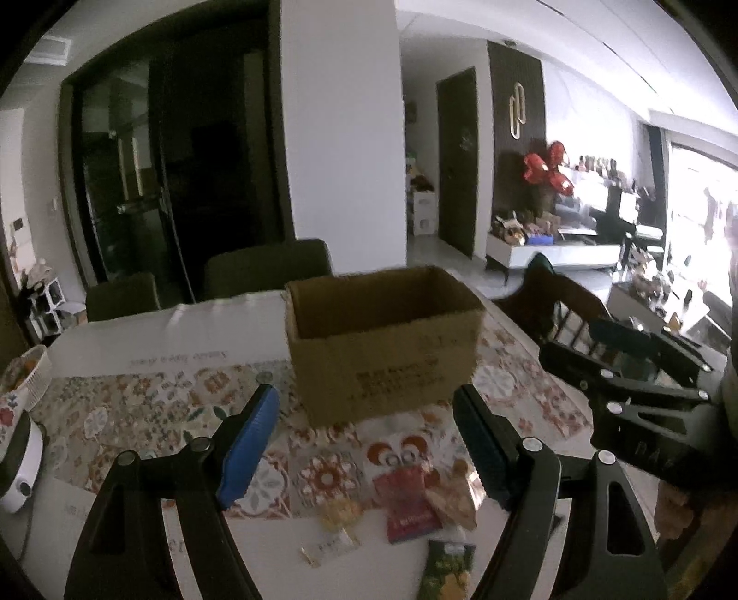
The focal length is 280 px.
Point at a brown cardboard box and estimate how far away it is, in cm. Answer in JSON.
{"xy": [383, 342], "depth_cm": 29.6}
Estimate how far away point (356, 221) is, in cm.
142.1
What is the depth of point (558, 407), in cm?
34.3
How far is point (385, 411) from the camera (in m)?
0.363
